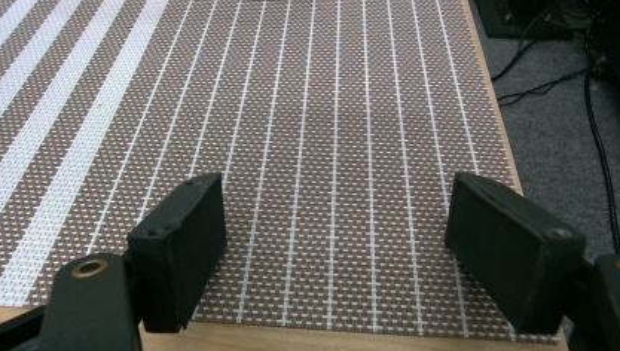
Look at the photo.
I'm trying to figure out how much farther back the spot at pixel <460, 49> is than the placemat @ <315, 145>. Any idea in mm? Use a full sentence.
Compared with the placemat @ <315, 145>, the spot at pixel <460, 49> is farther from the lens by 27 mm.
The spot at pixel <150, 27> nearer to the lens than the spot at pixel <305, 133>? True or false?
false
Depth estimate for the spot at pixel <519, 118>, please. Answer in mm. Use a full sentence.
The depth at the spot at pixel <519, 118> is 950 mm.
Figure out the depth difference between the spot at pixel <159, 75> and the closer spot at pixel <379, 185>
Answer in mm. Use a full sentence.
The spot at pixel <159, 75> is farther from the camera than the spot at pixel <379, 185> by 26 mm.
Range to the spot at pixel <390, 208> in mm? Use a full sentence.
The z-distance from the camera to the spot at pixel <390, 208> is 110 mm.
